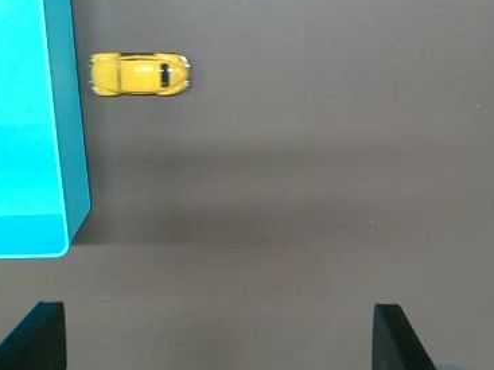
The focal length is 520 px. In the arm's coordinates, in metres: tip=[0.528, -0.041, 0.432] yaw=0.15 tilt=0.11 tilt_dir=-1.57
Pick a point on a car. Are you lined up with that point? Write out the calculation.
Car: pixel (140, 76)
Spot straight below the gripper: (251, 97)
Gap right in the image ≈ -0.118 m
Gap up in the image ≈ 0.031 m
Image right, in the arm's axes = (cos(yaw), sin(yaw)) = (cos(0.15), sin(0.15)) = (0.989, 0.149)
Image up, in the arm's axes = (-sin(yaw), cos(yaw)) = (-0.149, 0.989)
Move = gap right * image right + gap up * image up = -0.118 * (0.989, 0.149) + 0.031 * (-0.149, 0.989) = (-0.121, 0.013) m
Target = tip + move = (0.528, -0.041) + (-0.121, 0.013) = (0.407, -0.028) m
Distance to move = sqrt((-0.121)^2 + 0.013^2) = 0.122 m
Lined up (within 0.02 m)? 0.122 >= 0.02, so no
